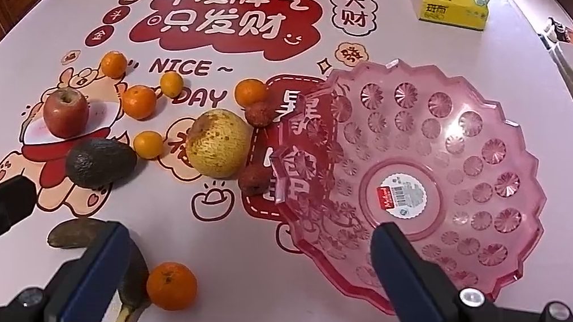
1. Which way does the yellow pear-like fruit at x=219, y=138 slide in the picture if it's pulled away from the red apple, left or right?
Right
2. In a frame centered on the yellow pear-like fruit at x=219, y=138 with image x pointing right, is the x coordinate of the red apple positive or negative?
Negative
